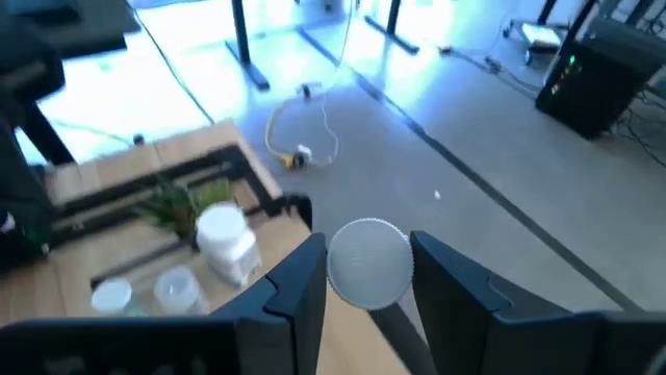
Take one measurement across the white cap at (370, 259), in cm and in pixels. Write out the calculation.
Physical size ≈ 2.7 cm
Opposite edges: (370, 218), (370, 309)
Size in pixels = 309 − 218 = 91 px
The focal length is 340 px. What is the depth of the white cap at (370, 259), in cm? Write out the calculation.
Depth = focal length × physical size ÷ size in pixels = 340 × 2.7 ÷ 91 = 10.1 cm
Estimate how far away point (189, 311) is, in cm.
28.9
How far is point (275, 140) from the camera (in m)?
2.016
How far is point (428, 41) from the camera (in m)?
3.106
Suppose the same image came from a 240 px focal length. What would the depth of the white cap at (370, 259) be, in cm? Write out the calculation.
Depth = focal length × physical size ÷ size in pixels = 240 × 2.7 ÷ 91 = 7.1 cm
